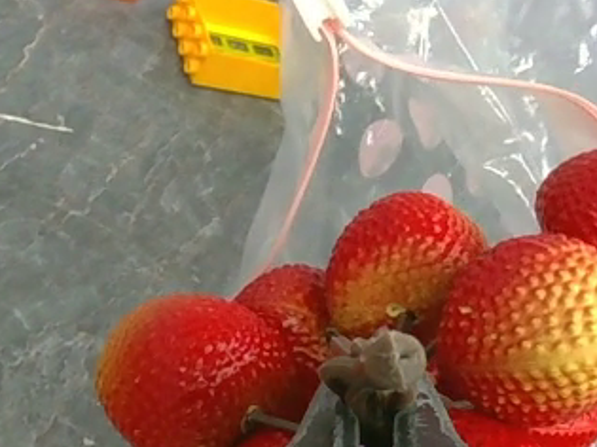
The real-world distance between the point at (74, 36) and the point at (65, 82) is approximately 4.2 cm.
Looking through the camera, the point at (417, 268) is about 16.2 cm away.
In camera coordinates, the point at (99, 118) has a depth of 50.3 cm.
The point at (74, 36) has a depth from the camera of 53.2 cm.
The segment joining the point at (99, 118) and the point at (207, 101) has a length of 8.5 cm.
The point at (65, 82) is farther from the camera than the point at (395, 438) by 39.8 cm.
From the viewpoint of this photo, the point at (379, 298) is 16.2 cm away.
